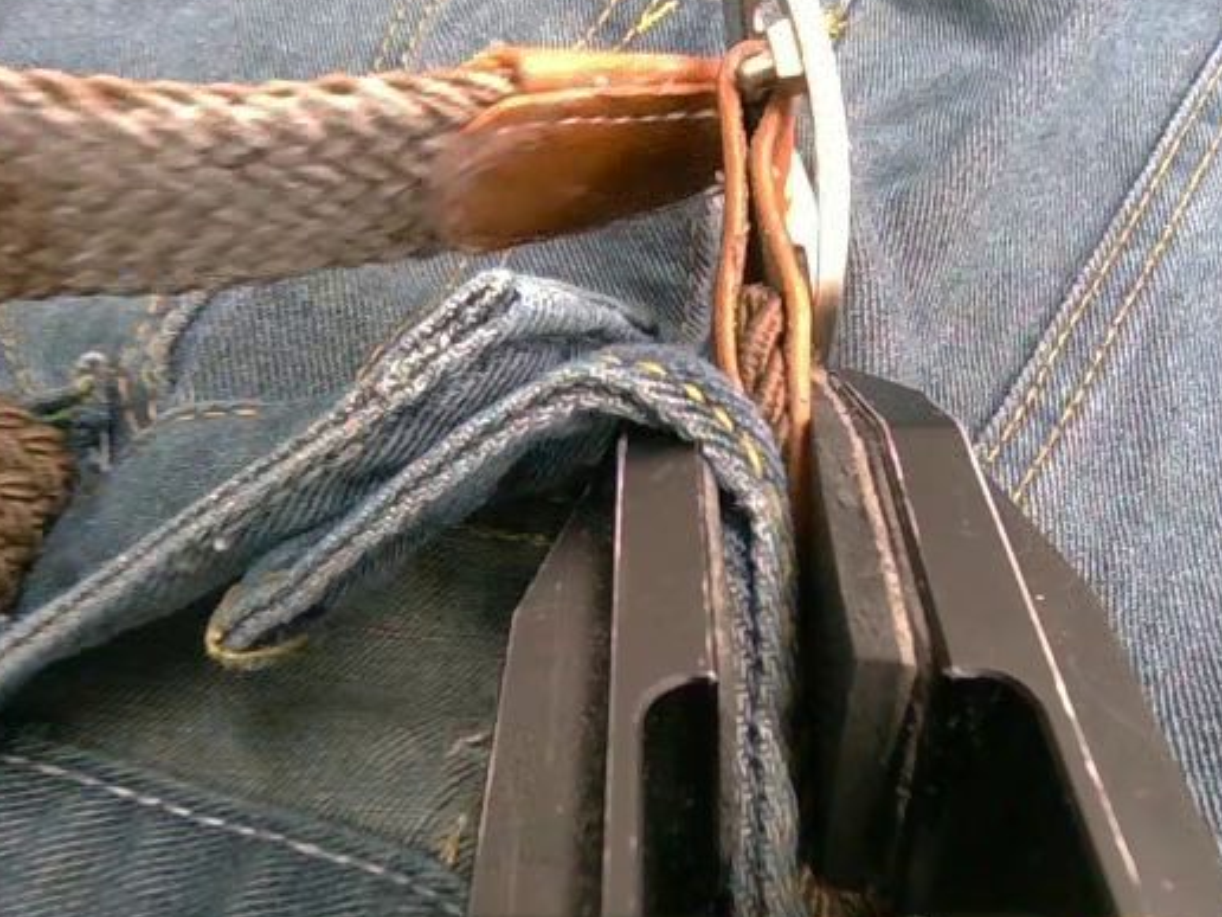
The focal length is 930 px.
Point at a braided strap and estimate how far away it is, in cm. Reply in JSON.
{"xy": [337, 174], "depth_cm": 8.6}
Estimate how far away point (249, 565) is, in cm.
8.2
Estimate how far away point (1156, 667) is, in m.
0.09
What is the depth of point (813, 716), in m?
0.07
